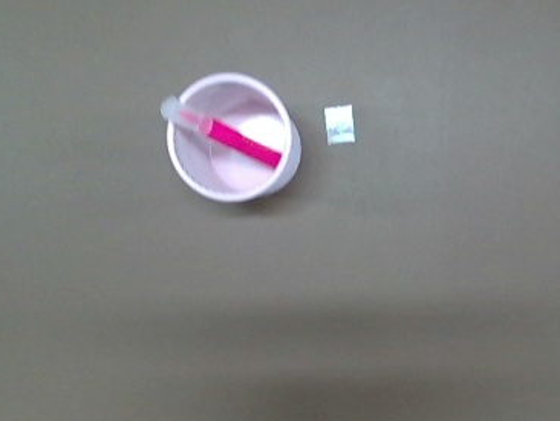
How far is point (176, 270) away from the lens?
0.542 m

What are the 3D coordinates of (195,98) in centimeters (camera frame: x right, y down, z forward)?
(-6.1, -8.1, 45.2)

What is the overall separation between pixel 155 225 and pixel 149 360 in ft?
0.402

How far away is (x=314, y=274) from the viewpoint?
52.6cm

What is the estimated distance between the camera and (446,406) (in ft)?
1.692

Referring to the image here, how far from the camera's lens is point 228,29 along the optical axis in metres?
0.527

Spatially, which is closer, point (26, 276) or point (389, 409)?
point (389, 409)

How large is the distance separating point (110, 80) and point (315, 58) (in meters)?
0.178

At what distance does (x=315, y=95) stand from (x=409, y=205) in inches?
4.92

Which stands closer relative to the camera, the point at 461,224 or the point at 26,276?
the point at 461,224

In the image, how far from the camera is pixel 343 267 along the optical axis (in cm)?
52.3

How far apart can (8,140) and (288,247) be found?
0.262m

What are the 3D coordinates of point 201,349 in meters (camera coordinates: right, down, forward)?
(-0.070, 0.126, 0.542)

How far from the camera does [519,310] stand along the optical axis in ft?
1.654

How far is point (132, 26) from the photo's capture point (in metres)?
0.537

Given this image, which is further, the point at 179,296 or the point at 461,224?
the point at 179,296

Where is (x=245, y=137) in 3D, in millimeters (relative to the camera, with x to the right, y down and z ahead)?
(-27, -60, 502)

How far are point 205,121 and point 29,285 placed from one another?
226 millimetres

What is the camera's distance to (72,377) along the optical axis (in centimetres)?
55.8

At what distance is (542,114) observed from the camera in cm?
49.5

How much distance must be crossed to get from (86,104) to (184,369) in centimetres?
24.8
